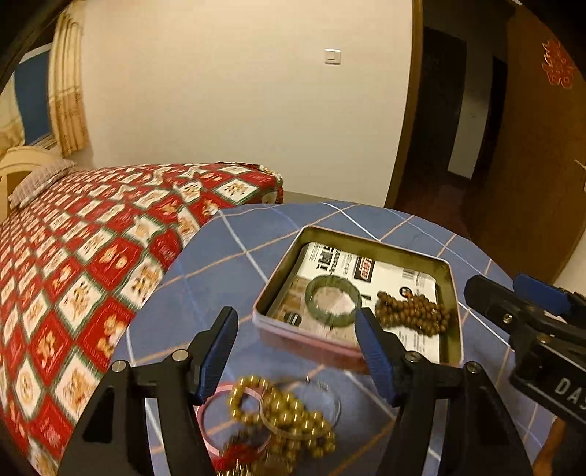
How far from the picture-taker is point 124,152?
1.567 m

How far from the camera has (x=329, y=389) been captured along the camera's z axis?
0.174 metres

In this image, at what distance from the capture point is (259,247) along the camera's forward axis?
0.310 meters

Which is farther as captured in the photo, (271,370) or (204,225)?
(204,225)

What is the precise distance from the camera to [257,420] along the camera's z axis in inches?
5.59

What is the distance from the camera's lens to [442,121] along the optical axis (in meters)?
2.012

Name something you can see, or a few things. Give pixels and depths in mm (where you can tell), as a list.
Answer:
- gold beads (293, 414): 138 mm
- tin (452, 293): 204 mm
- bangle (332, 300)

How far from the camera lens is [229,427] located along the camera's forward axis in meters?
0.140

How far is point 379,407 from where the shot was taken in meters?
0.156

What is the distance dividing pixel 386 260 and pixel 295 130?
1.227m

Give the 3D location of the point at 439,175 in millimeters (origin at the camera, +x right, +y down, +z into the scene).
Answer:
(1954, -1036, 2470)

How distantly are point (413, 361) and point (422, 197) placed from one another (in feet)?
7.550

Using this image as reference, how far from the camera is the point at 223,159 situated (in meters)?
1.463

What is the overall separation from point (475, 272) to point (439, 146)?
2861mm

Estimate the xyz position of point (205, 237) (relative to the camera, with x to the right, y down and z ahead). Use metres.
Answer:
(-0.131, -0.022, 0.311)

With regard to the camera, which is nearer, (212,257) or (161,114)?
(212,257)

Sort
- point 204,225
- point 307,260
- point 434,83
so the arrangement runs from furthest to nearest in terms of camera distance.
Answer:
point 434,83
point 204,225
point 307,260

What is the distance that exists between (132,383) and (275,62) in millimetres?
1476
